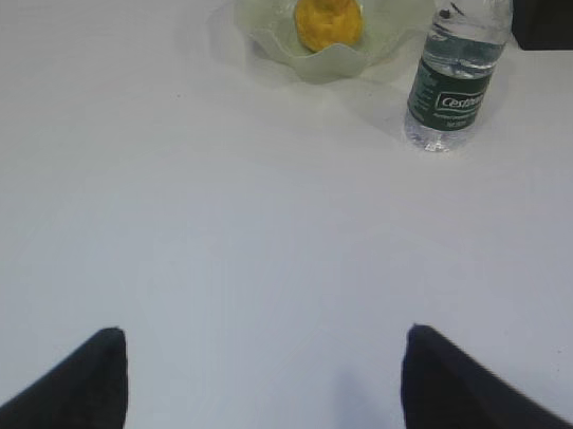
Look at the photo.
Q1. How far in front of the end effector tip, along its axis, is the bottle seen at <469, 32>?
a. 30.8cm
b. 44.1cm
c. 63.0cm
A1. a

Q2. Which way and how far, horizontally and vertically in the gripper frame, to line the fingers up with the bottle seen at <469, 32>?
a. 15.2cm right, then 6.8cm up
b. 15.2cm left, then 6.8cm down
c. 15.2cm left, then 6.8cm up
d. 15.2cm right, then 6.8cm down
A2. a

